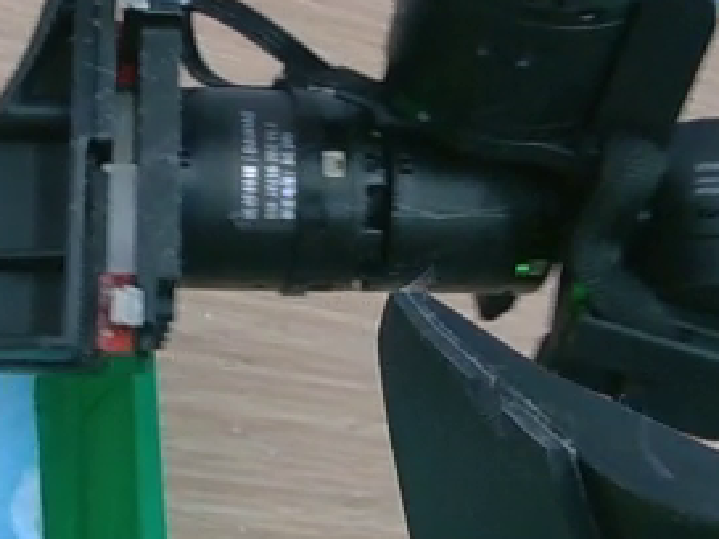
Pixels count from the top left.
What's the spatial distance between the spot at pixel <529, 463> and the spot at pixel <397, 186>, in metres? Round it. Roughly 0.18 metres in a straight line.
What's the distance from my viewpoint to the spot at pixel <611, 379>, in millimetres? I'd estimate 274 millimetres.
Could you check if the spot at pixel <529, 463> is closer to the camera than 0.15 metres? Yes
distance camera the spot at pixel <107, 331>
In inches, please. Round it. It's roughly 10 inches from the lens.
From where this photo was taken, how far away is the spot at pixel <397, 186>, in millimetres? Roughly 273 millimetres from the viewpoint.
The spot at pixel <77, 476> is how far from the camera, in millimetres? Roughly 428 millimetres.
